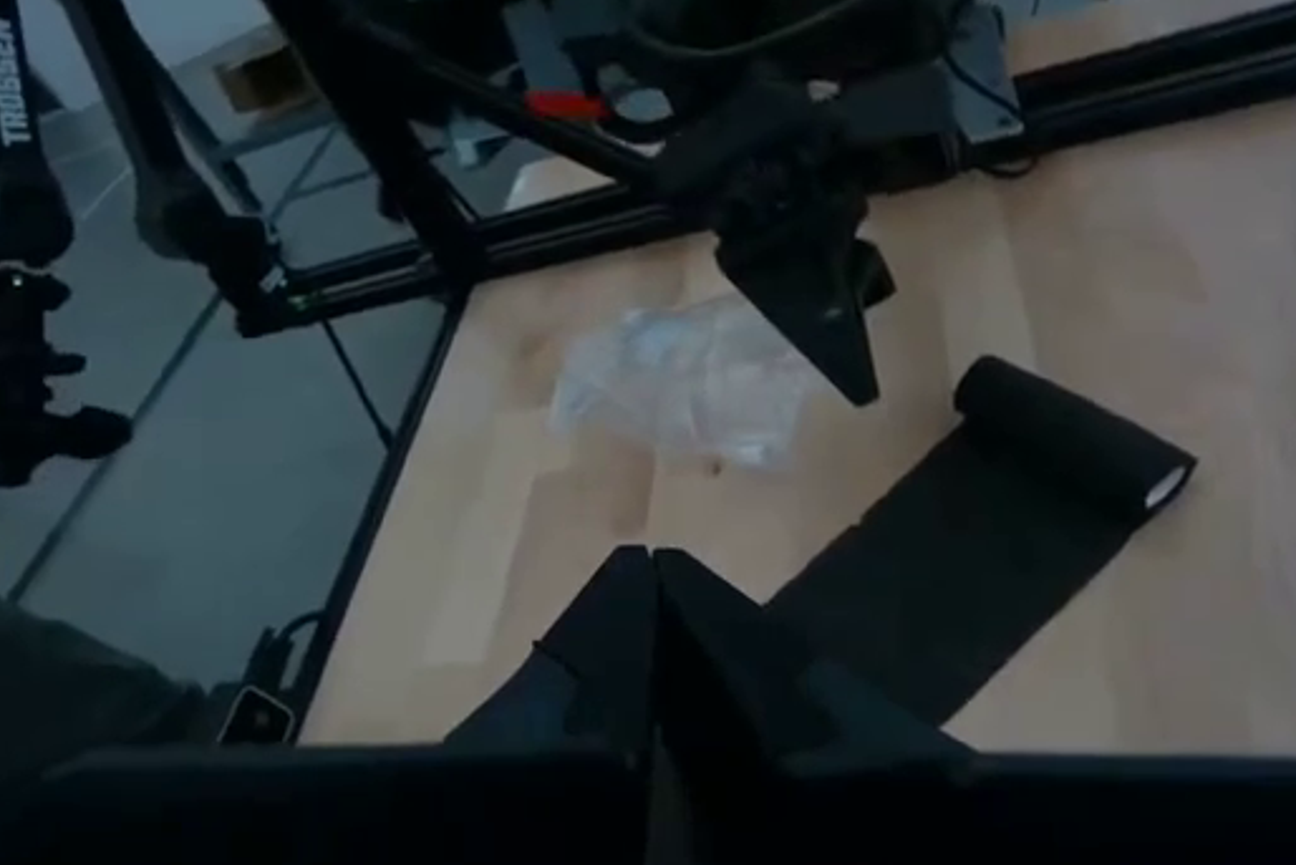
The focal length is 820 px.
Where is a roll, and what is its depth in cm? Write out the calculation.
Position in the image: (1070, 442)
Endpoints: (1049, 476), (1090, 401)
Apparent size = sqrt((1090 - 1049)**2 + (476 - 401)**2) = 85 px
True size ~ 4.0 cm
Distance = focal length * true size / apparent size = 820 * 4.0 / 85 = 38.6 cm
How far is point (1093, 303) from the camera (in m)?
0.456
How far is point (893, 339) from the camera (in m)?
0.501
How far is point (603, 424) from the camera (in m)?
0.557
